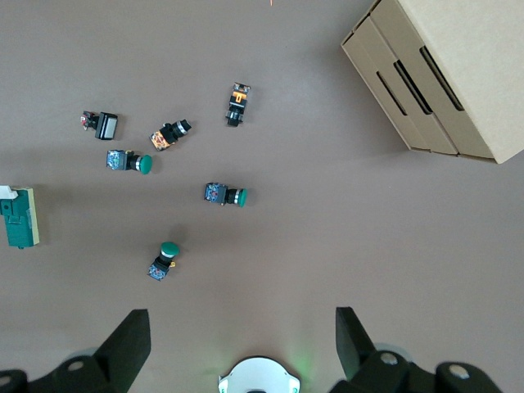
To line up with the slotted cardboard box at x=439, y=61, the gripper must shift right.
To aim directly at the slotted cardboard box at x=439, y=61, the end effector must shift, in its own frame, up.
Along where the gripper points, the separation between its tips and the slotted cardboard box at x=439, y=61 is 21 cm.
